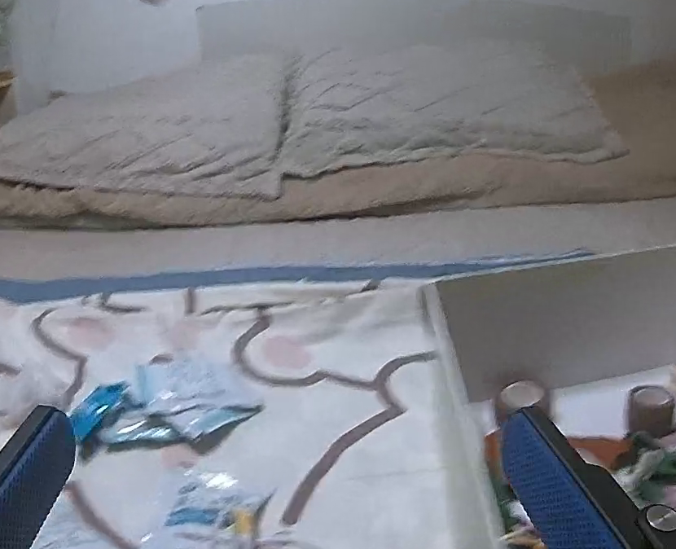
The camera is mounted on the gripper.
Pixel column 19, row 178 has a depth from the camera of 829 mm.
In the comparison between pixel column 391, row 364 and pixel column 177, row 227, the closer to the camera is pixel column 391, row 364.
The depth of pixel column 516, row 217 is 804 mm.
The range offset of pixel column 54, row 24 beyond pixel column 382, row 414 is 672 mm.
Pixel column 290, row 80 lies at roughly 996 mm from the camera.
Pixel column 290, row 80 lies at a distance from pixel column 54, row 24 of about 699 mm.
